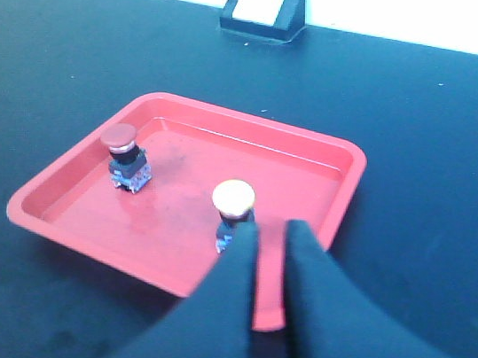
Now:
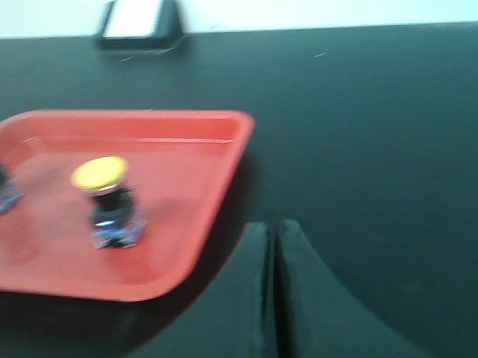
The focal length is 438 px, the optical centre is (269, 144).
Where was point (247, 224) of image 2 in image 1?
[348, 266]
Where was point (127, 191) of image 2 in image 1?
[251, 213]
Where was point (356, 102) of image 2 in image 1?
[470, 153]
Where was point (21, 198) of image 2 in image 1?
[151, 180]
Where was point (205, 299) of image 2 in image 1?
on the gripper
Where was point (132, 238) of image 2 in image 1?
hidden
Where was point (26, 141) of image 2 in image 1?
[156, 118]
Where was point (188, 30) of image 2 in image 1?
[307, 22]
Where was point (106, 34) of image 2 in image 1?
[233, 14]
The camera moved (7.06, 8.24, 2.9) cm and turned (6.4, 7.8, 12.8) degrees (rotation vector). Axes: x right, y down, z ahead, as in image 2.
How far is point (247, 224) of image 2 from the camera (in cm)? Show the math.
In image 1: (348, 266)
Lens distortion: small
Corrected for the turn = (348, 266) rotated by (-6.4, -7.8, -12.8) degrees = (321, 303)
Shift in y = 303 - 224 = 79 px
Pixels from centre = 303 - 144 = 159 px
Depth = (focal length × move down - pixels from centre × move ahead) / shift = (438 × 8.24 - 159 × 2.9) / 79 = (3609.12 - 461.1) / 79 = 3148.02 / 79 = 39.8 cm
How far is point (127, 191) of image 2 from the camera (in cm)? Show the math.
In image 1: (251, 213)
Lens distortion: small
Corrected for the turn = (251, 213) rotated by (-6.4, -7.8, -12.8) degrees = (212, 274)
Shift in x = 212 - 127 = 85 px
Pixels from centre = 212 - 269 = -57 px
Depth = (focal length × move right - pixels from centre × move ahead) / shift = (438 × 7.06 - (-57) × 2.9) / 85 = (3092.28 - (-165.3)) / 85 = 3257.58 / 85 = 38.3 cm
